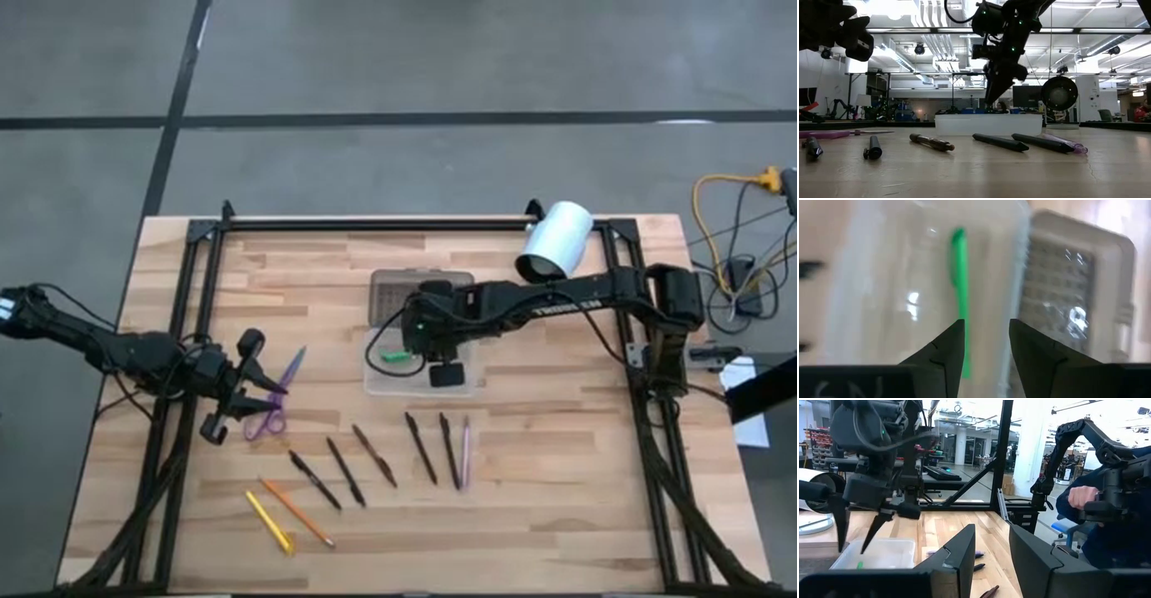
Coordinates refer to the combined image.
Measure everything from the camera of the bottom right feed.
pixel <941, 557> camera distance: 6.6 cm.
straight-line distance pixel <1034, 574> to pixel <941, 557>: 3.7 cm.
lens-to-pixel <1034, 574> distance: 7.1 cm.
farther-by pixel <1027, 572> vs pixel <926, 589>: 4.1 cm.
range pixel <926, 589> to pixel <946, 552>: 3.5 cm.
